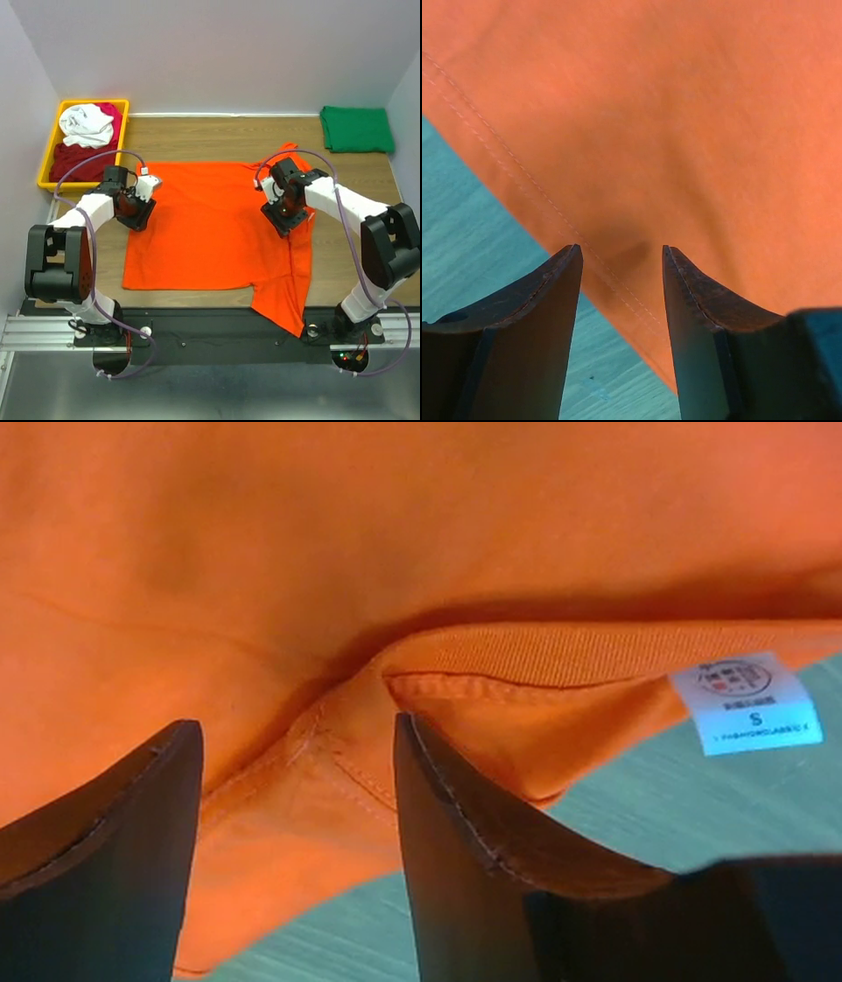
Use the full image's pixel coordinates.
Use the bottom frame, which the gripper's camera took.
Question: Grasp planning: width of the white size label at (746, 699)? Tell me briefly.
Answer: 2.7 centimetres, roughly.

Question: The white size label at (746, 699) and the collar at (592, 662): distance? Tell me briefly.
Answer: Just about 4.0 centimetres.

